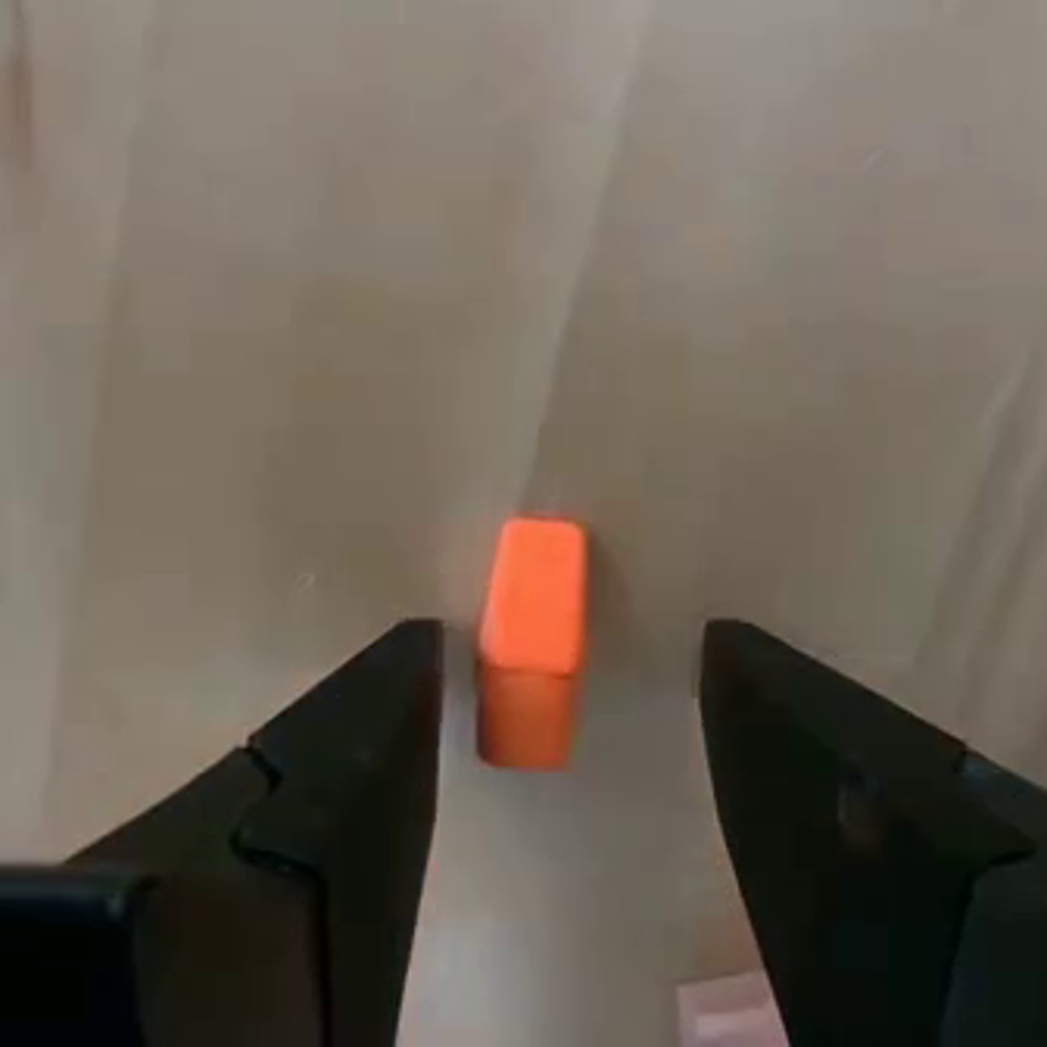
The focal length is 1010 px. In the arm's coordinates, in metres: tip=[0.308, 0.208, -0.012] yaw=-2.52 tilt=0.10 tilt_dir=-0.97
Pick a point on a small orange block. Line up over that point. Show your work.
Small orange block: pixel (531, 640)
Going straight down, the gripper lands at: (589, 670)
Error right in the image ~ -0.006 m
Error up in the image ~ 0.007 m
Image right, in the arm's axes = (cos(yaw), sin(yaw)) = (cos(-2.52), sin(-2.52)) = (-0.813, -0.582)
Image up, in the arm's axes = (-sin(yaw), cos(yaw)) = (0.582, -0.813)
Move = error right * image right + error up * image up = -0.006 * (-0.813, -0.582) + 0.007 * (0.582, -0.813) = (0.009, -0.002) m
Goal = tip + move = (0.308, 0.208) + (0.009, -0.002) = (0.317, 0.206) m
Length of the move = sqrt(0.009**2 + (-0.002)**2) = 0.009 m
Already lined up (within 0.02 m)? 0.009 < 0.02, so yes
